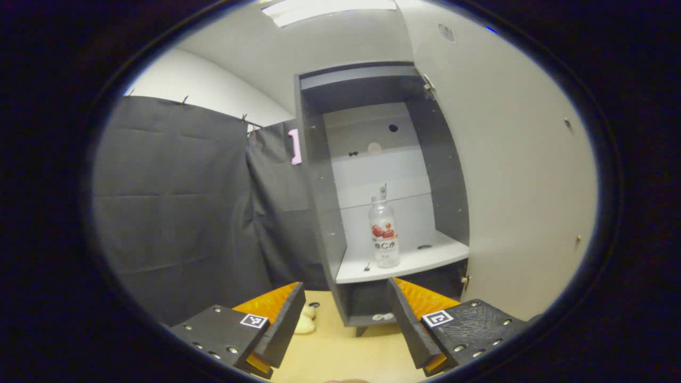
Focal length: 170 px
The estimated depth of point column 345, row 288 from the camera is 0.48 meters.
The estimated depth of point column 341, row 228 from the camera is 0.63 meters.
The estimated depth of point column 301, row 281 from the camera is 1.06 meters.
